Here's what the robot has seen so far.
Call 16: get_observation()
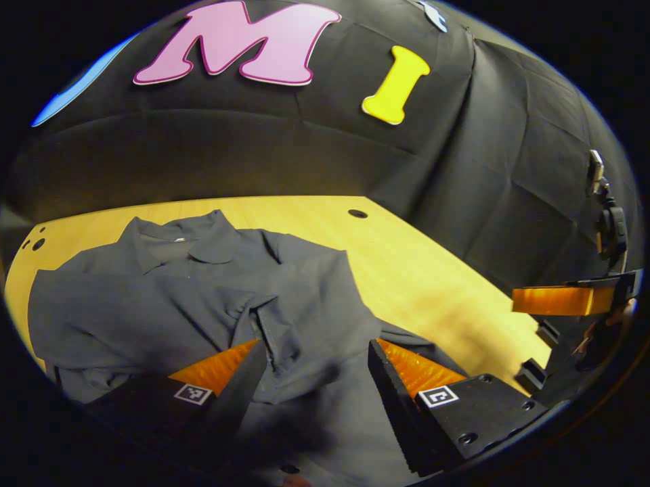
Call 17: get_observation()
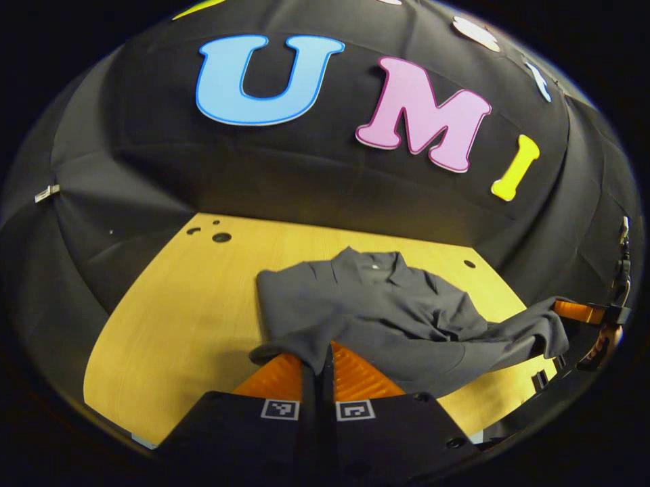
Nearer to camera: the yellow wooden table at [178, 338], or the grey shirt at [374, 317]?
the yellow wooden table
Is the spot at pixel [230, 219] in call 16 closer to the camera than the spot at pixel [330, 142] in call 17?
yes
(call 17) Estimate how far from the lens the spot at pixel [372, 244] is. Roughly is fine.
around 67 centimeters
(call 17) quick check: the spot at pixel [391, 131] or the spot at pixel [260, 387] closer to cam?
the spot at pixel [260, 387]
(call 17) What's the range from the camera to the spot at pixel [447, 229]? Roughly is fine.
around 70 centimeters
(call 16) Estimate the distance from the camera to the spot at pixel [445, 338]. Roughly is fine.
around 23 centimeters
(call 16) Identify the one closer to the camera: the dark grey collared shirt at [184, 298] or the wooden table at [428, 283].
the dark grey collared shirt
